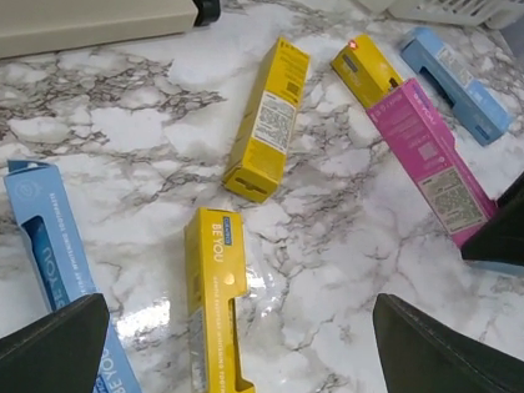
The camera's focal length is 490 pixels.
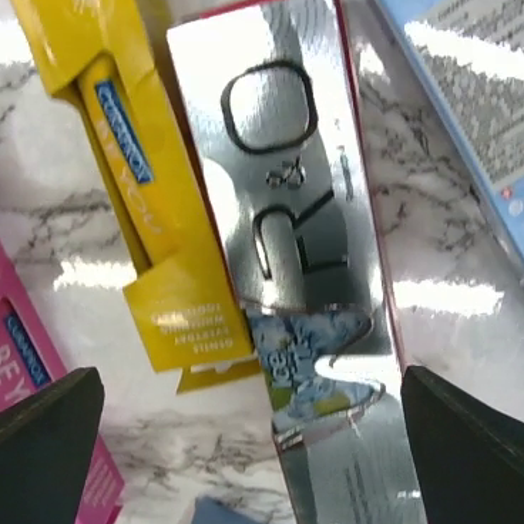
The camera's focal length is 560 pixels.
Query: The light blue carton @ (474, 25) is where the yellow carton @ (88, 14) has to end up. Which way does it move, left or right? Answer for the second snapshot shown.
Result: Right
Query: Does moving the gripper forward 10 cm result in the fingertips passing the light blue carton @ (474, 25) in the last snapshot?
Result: Yep
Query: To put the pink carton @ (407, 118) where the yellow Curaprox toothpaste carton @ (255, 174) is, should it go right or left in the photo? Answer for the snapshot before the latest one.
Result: Left
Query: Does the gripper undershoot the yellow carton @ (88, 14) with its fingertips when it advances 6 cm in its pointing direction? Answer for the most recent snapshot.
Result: Yep
